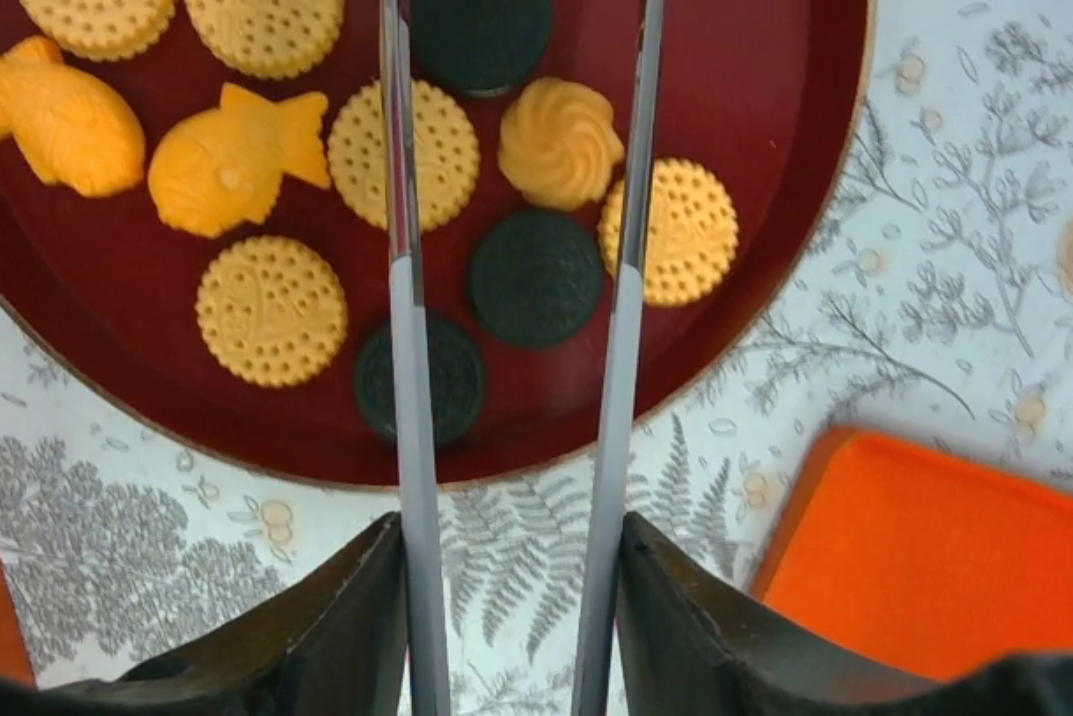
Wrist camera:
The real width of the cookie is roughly 48 mm.
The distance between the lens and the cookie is 249 mm.
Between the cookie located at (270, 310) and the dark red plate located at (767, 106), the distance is 185 mm.
